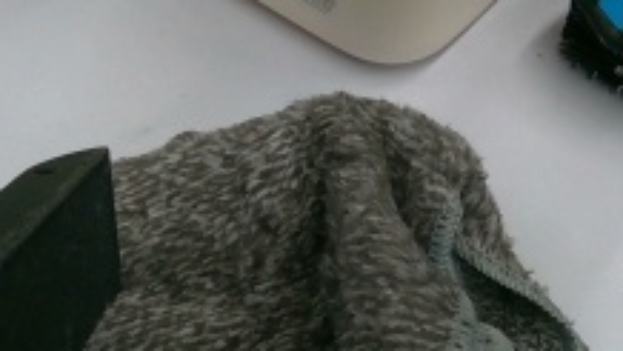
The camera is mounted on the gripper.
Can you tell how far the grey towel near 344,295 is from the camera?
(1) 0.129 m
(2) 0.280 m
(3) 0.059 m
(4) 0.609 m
(1) 0.129 m

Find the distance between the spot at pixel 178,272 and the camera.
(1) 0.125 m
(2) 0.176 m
(2) 0.176 m

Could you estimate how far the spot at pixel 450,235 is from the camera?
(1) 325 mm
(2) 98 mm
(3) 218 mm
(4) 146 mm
(4) 146 mm

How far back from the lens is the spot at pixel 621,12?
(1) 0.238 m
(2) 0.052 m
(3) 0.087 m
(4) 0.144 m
(1) 0.238 m

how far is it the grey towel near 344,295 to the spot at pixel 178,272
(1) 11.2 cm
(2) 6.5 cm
(2) 6.5 cm

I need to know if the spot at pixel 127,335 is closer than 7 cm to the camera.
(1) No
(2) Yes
(1) No

